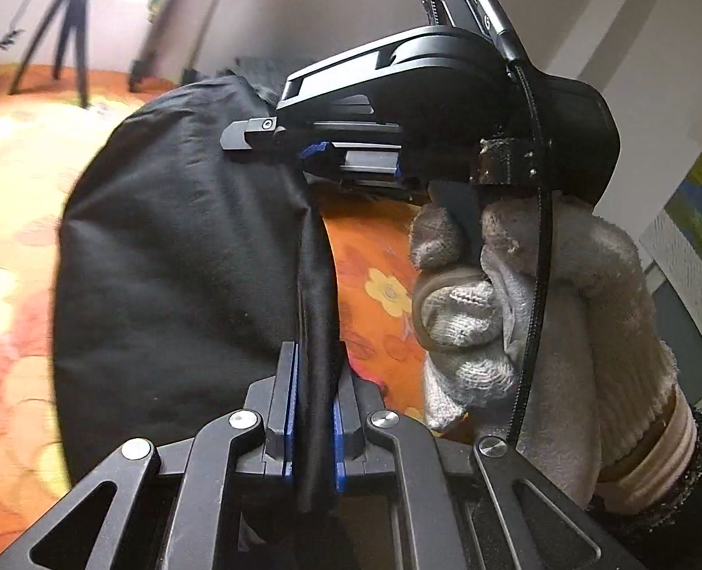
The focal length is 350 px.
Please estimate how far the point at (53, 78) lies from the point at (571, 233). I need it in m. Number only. 0.603
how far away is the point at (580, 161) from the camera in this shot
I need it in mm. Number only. 90
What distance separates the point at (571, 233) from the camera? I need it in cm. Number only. 10.7
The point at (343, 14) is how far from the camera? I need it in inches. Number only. 20.6
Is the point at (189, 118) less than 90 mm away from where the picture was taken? No.
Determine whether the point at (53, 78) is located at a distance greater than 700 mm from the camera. No.
